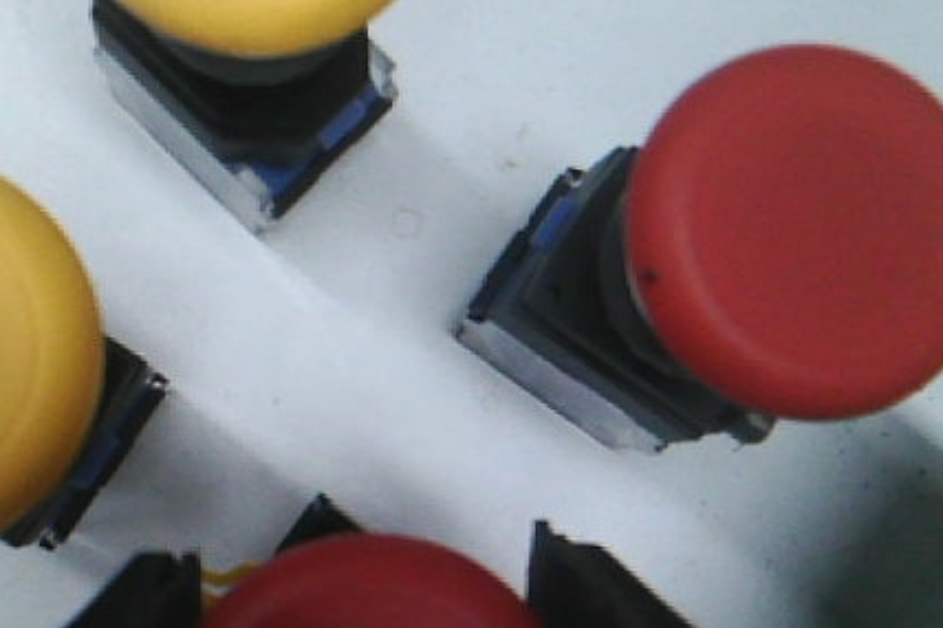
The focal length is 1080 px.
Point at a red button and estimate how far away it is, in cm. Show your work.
Location: (809, 208)
Edge pixels: (810, 47), (810, 417)
Size in the image = 417 - 47 = 370 px
Real size ≈ 3.7 cm
Distance = focal length * real size / size in the image = 1080 * 3.7 / 370 = 10.8 cm
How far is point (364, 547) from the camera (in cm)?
10.4
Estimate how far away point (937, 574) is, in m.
0.18
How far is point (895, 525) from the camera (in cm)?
18.4
